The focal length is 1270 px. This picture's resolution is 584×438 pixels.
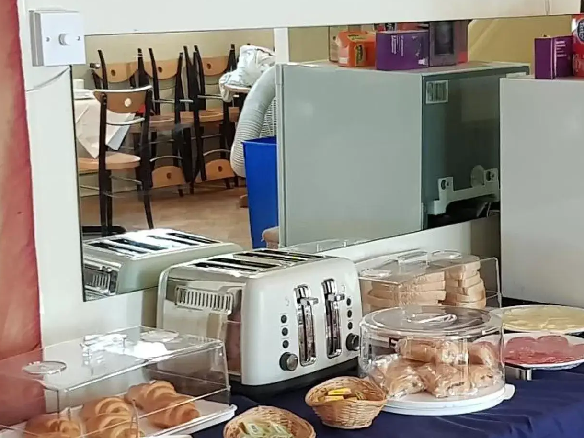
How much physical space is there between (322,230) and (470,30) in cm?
57

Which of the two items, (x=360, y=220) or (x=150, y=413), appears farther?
(x=360, y=220)

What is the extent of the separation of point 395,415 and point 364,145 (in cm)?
86

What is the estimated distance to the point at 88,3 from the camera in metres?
2.13

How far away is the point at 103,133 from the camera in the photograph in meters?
2.19

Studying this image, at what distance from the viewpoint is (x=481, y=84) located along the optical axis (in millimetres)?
2808

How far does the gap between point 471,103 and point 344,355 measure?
0.82m

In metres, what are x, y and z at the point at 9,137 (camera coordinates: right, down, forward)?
(-0.44, -0.13, 2.03)

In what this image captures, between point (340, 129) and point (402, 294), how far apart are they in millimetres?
479

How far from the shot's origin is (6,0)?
6.58ft

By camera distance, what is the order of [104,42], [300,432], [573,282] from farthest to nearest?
[573,282] > [104,42] > [300,432]

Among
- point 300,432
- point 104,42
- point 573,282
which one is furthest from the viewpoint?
point 573,282

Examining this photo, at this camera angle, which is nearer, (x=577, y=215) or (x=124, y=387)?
(x=124, y=387)

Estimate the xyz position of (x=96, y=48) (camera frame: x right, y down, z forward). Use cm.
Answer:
(-32, -28, 216)

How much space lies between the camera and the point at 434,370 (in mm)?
2037

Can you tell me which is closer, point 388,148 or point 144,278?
point 144,278

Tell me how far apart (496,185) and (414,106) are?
12.6 inches

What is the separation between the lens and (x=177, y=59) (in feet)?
7.54

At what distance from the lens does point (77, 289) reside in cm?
216

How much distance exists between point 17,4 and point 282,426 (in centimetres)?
77

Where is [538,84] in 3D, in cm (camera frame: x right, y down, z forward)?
(50, -27, 259)

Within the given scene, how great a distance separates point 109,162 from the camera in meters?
2.22

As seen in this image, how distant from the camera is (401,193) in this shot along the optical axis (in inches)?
108
